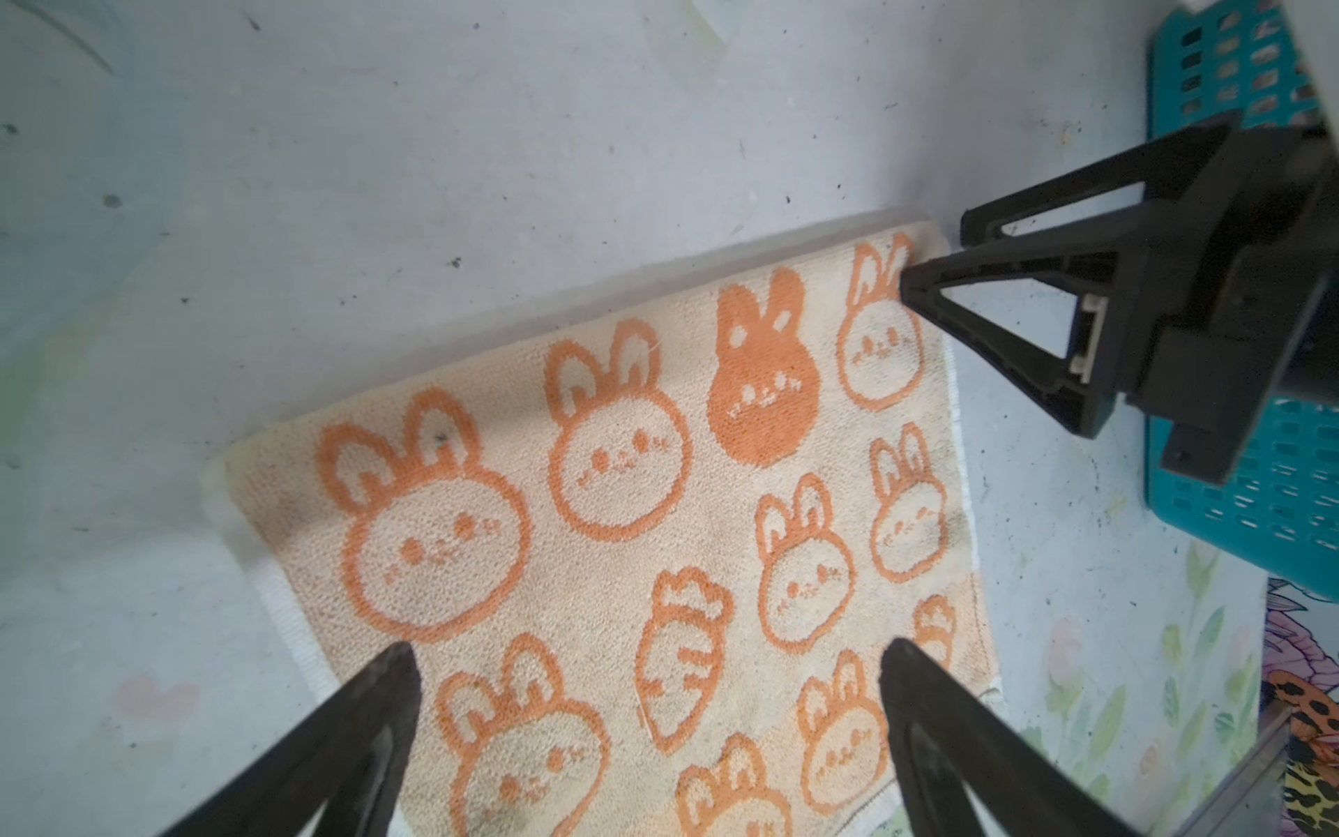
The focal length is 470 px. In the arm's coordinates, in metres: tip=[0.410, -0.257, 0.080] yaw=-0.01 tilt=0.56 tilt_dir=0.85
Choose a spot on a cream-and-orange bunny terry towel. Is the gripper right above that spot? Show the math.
Cream-and-orange bunny terry towel: pixel (644, 515)
Spot straight below the gripper: (571, 557)
Offset right in the picture ≈ 0.025 m
Offset up in the picture ≈ 0.010 m
Picture right, in the arm's axes = (cos(yaw), sin(yaw)) = (cos(-0.01), sin(-0.01)) = (1.000, -0.010)
Picture up, in the arm's axes = (-sin(yaw), cos(yaw)) = (0.010, 1.000)
Move = offset right × picture right + offset up × picture up = 0.025 × (1.000, -0.010) + 0.010 × (0.010, 1.000) = (0.025, 0.010) m
Goal = tip + move = (0.410, -0.257) + (0.025, 0.010) = (0.435, -0.247) m
Distance to move = √(0.025² + 0.010²) = 0.027 m
Lined up (within 0.02 m)? 0.027 ≥ 0.02, so no
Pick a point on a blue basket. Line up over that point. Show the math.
Blue basket: pixel (1211, 71)
Spot straight below the gripper: (571, 557)
Offset right in the picture ≈ 0.326 m
Offset up in the picture ≈ 0.201 m
Picture right, in the arm's axes = (cos(yaw), sin(yaw)) = (cos(-0.01), sin(-0.01)) = (1.000, -0.010)
Picture up, in the arm's axes = (-sin(yaw), cos(yaw)) = (0.010, 1.000)
Move = offset right × picture right + offset up × picture up = 0.326 × (1.000, -0.010) + 0.201 × (0.010, 1.000) = (0.328, 0.198) m
Goal = tip + move = (0.410, -0.257) + (0.328, 0.198) = (0.738, -0.059) m
Distance to move = √(0.328² + 0.198²) = 0.383 m
Lined up already (within 0.02 m)? 0.383 ≥ 0.02, so no
